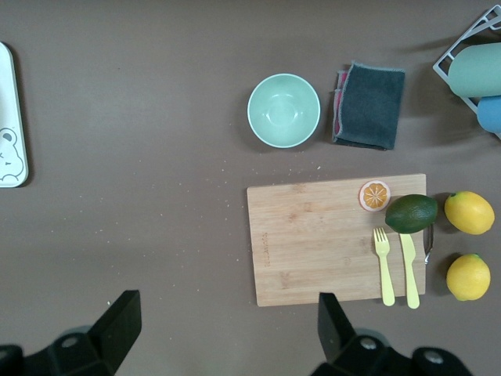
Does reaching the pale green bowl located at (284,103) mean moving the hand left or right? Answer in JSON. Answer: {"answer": "right"}
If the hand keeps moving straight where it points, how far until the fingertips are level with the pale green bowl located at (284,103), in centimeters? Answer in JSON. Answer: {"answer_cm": 38.8}
